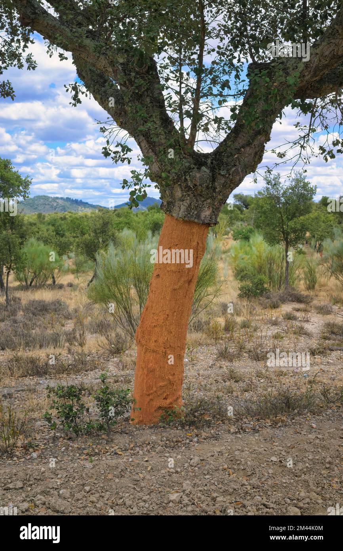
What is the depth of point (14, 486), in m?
3.896
